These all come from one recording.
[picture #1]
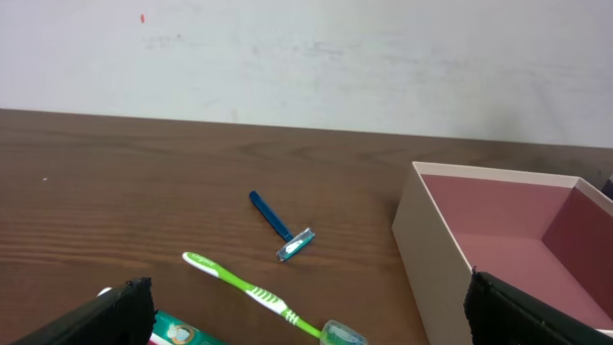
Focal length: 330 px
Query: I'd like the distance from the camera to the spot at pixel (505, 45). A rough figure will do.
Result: 57 cm
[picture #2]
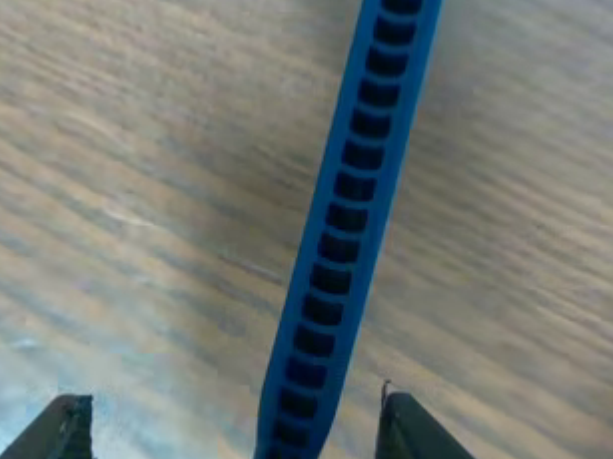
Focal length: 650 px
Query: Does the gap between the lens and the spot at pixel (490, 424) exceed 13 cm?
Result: Yes
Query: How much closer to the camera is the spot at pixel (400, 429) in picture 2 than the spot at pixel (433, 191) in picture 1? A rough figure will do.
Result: 27 cm
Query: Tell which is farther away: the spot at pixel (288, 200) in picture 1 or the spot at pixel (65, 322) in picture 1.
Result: The spot at pixel (288, 200) in picture 1
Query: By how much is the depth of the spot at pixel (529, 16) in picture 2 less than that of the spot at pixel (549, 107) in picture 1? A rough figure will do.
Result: 41 cm
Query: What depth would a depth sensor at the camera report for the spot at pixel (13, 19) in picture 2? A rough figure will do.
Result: 20 cm
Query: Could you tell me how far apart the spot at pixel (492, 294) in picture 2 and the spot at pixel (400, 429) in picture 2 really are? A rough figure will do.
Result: 13 cm
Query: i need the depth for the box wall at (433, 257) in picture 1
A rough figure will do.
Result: 27 cm
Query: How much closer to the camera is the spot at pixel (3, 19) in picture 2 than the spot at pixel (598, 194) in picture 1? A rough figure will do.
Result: 13 cm
